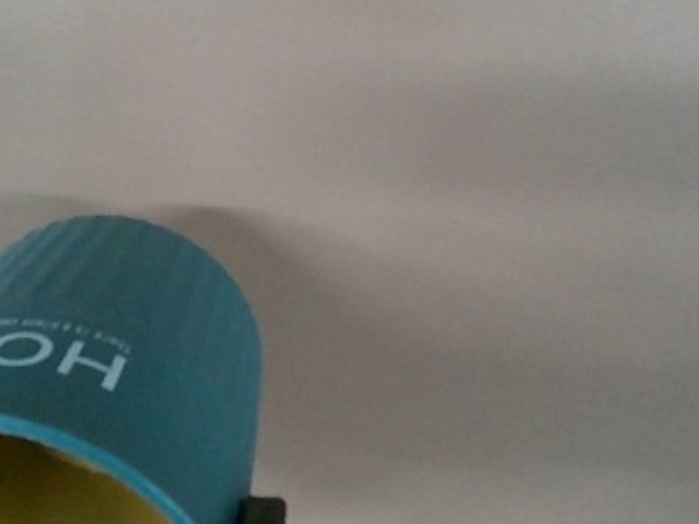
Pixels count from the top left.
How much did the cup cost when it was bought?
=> I can't tell what the cup cost from the photo.
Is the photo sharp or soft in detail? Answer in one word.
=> Soft
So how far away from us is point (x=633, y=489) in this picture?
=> 10.9 inches.
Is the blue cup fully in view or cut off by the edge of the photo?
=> The blue cup is cut off by the edge of the photo.
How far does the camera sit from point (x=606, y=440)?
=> 10.7 inches.
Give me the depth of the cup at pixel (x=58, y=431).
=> 4.8 inches.
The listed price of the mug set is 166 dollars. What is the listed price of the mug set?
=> The listed price of the mug set is 166 dollars.
